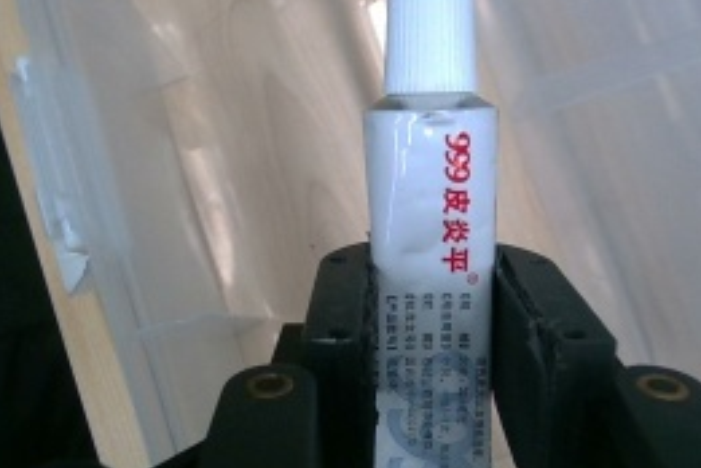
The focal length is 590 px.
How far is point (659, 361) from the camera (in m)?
0.26
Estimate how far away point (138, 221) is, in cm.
26.7
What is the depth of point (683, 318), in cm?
26.1
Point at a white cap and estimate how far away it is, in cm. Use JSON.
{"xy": [428, 49], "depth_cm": 9.0}
